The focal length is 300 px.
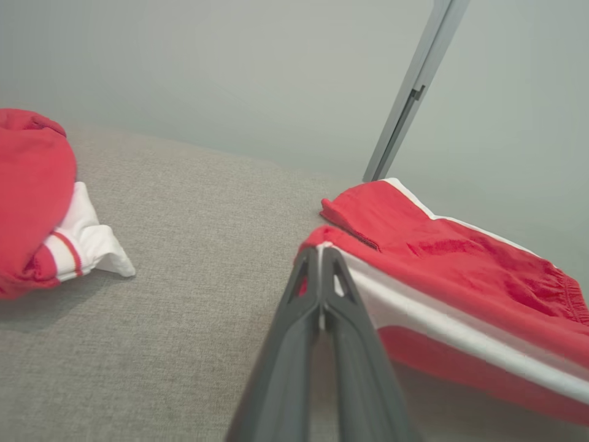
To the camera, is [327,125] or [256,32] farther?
[327,125]

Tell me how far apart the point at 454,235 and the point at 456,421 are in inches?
8.32

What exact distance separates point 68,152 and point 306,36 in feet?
1.624

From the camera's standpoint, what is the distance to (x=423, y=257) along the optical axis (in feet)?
1.002

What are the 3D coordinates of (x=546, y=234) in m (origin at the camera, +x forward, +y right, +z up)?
(0.551, 0.516, -0.027)

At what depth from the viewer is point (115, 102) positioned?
26.69 inches

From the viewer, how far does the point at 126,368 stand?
0.182 meters

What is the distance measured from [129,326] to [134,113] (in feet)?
2.046

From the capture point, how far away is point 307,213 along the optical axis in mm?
350

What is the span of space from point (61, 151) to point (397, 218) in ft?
1.202

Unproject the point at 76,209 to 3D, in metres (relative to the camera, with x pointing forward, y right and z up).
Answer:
(0.247, -0.167, 0.009)

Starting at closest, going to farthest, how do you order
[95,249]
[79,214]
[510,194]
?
[95,249] < [79,214] < [510,194]

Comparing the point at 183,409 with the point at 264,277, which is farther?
the point at 264,277

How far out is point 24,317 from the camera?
0.191m

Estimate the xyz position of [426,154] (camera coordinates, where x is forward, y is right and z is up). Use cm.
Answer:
(78.7, 35.9, 18.2)

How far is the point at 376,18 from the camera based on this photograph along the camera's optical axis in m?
0.606

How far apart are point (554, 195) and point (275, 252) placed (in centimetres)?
103.6

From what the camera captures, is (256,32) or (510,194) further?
(510,194)

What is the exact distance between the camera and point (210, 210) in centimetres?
31.3

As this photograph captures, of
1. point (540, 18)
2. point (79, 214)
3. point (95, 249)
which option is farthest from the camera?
point (540, 18)

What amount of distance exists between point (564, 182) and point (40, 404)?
1.203 metres

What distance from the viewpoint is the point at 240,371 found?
19.5 cm

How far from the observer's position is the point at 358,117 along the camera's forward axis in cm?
71.8
